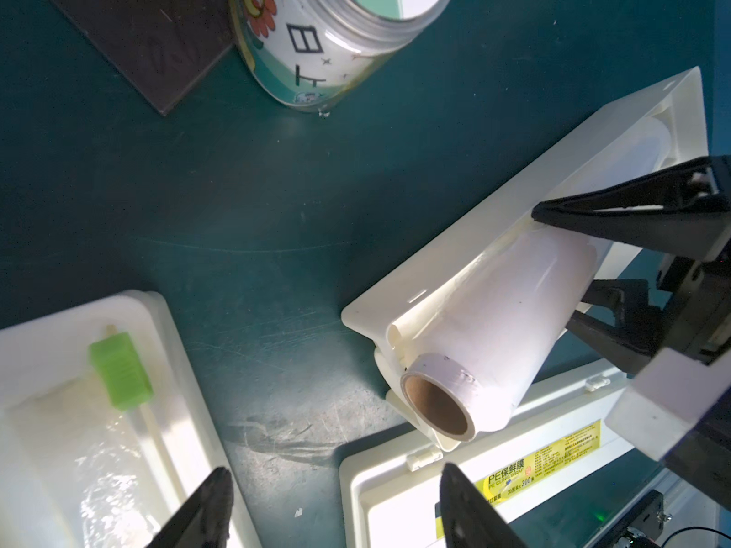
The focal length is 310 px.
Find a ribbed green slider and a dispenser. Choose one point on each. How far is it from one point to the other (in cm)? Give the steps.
Ribbed green slider: pixel (121, 370), depth ≈ 9.8 cm
Dispenser: pixel (471, 228), depth ≈ 20.8 cm
Gap in the image plane ≈ 17.3 cm
Depth gap = 20.8 − 9.8 = 11.0 cm
Total distance = √(gap in the image plane² + depth gap²) = √(17.3² + 11.0²) = 20.5 cm
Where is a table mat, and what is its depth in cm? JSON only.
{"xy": [138, 213], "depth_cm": 16.2}
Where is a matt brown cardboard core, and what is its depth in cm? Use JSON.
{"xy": [437, 402], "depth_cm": 15.1}
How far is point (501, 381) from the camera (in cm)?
13.8
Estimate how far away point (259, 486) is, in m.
0.206
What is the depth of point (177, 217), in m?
0.169
